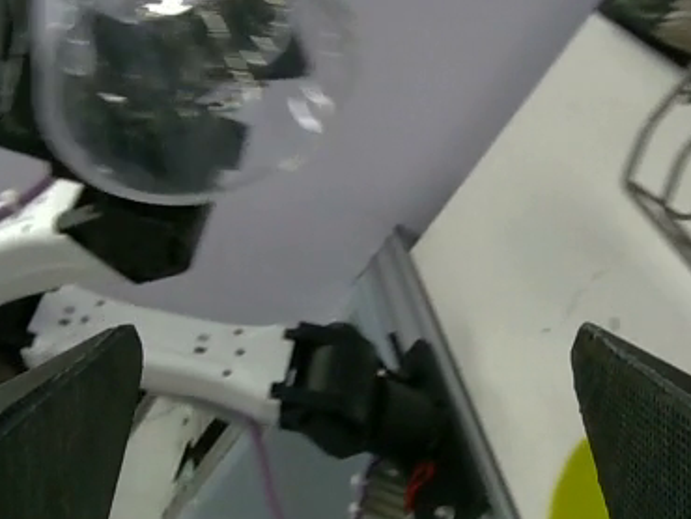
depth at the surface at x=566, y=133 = 65.7 cm
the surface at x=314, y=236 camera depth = 85.6 cm
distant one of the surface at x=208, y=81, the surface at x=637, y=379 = the surface at x=208, y=81
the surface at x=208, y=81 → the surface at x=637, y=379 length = 9.5 cm
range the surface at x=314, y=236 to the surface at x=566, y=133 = 32.1 cm
